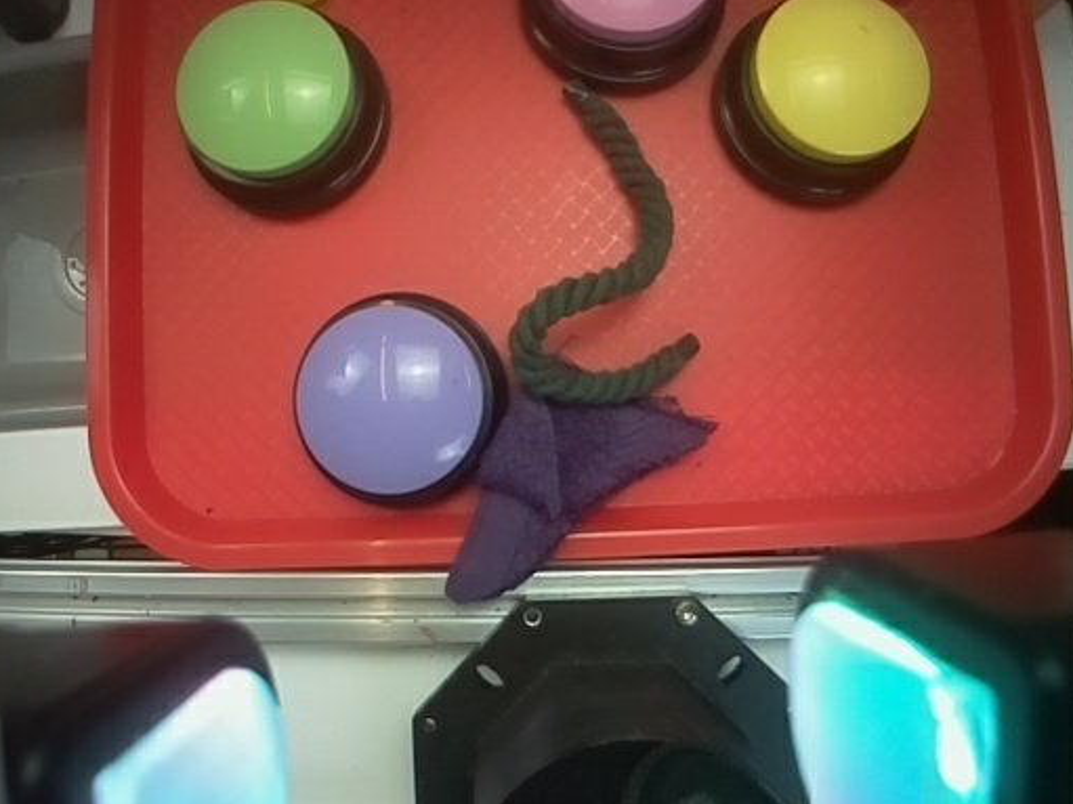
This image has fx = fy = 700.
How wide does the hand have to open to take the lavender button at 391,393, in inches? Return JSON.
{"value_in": 3.0}

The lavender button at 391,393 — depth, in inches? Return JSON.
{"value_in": 10.0}

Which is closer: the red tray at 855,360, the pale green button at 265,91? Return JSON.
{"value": "pale green button"}

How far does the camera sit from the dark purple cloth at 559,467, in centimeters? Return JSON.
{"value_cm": 26.4}

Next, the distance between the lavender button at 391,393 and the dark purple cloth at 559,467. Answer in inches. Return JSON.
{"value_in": 2.7}

